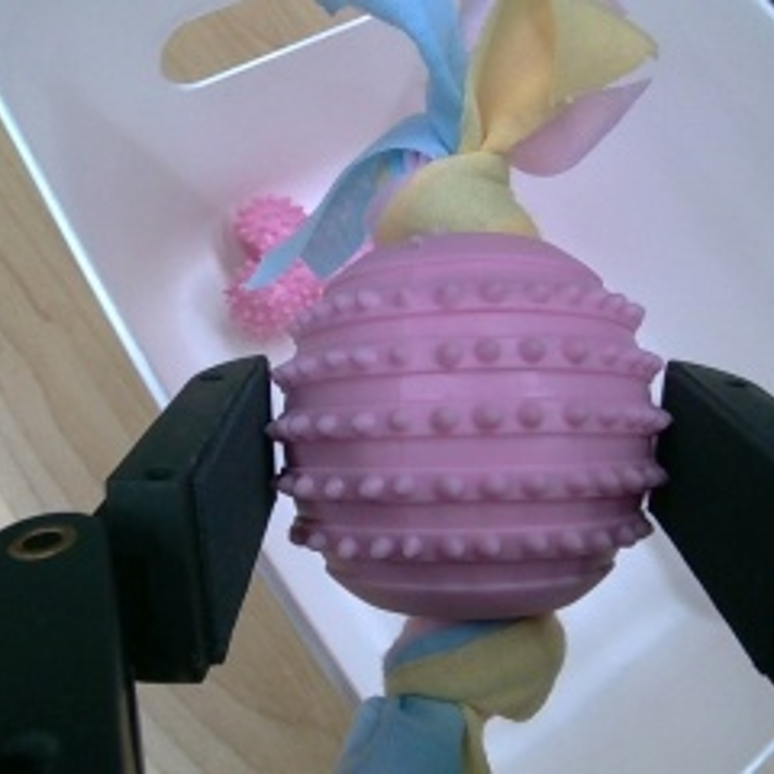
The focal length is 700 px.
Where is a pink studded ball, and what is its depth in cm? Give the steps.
Pixel: (469, 427)
Edge pixels: (469, 233), (469, 617)
Size in pixels = 617 − 233 = 384 px
Actual size ≈ 4.7 cm
Depth = focal length × actual size / size in pixels = 700 × 4.7 / 384 = 8.6 cm
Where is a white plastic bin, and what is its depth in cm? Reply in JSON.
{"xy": [753, 214], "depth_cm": 21.9}
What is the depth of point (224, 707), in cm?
24.5
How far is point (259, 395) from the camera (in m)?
0.10
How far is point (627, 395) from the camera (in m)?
0.09
